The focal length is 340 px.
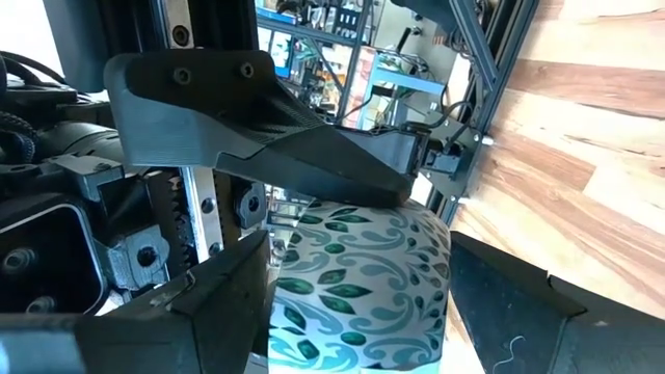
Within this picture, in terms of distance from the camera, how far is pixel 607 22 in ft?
1.217

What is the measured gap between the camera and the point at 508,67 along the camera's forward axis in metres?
0.517

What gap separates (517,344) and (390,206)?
0.041 m

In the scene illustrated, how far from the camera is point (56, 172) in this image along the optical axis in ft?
0.380

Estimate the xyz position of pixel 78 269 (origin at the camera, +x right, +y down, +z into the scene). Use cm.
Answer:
(-9.1, 2.8, 11.9)

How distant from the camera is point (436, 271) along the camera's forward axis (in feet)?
0.249

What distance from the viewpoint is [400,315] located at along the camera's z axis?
6.9cm

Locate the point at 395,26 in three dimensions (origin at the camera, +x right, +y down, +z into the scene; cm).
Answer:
(60.9, -164.1, 335.3)

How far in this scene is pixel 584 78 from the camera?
0.389 meters

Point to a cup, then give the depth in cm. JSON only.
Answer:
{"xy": [357, 281], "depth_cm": 7.0}

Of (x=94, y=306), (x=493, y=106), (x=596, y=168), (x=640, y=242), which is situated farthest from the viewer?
(x=493, y=106)

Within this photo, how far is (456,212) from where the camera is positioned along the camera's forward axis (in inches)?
23.95

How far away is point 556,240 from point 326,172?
411mm

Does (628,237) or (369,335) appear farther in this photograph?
(628,237)

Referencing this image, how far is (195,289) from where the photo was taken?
66 millimetres

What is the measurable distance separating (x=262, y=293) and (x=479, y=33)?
0.540 meters

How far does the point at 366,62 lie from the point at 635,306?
4.505ft

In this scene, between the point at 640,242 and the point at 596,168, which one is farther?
the point at 596,168
